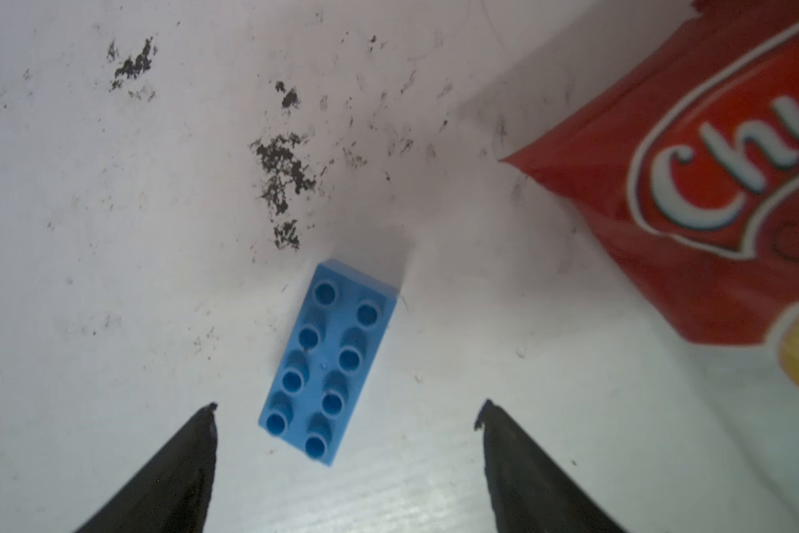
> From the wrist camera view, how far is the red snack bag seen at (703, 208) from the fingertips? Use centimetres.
It measures 10.0 centimetres.
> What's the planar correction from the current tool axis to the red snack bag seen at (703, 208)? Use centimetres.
You'd move 8.2 centimetres right and 5.7 centimetres up.
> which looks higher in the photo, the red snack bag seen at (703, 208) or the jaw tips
In the photo, the red snack bag seen at (703, 208) appears higher than the jaw tips.
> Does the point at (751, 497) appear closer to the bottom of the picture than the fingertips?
Yes.
